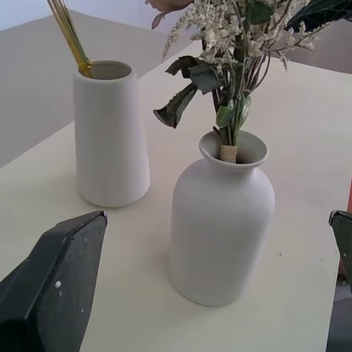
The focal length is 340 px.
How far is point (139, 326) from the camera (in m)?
0.271
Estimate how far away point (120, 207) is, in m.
0.368
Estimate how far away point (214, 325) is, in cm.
27.6
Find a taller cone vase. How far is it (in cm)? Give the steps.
Position in the image: (112, 133)
Opposite edges: (109, 60), (113, 206)
Size in pixels = sqrt((113 - 109)^2 + (206 - 60)^2) = 146 px
Actual size: about 14.6 cm
Depth = focal length * actual size / size in pixels = 340 * 14.6 / 146 = 34.0 cm
